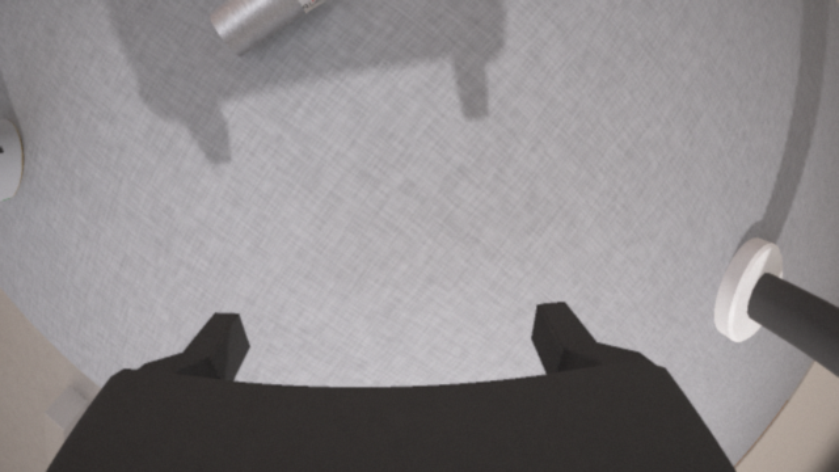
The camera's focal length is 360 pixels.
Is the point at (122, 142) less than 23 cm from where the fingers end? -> Yes.
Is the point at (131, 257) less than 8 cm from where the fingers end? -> No.
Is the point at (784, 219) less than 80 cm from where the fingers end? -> Yes.
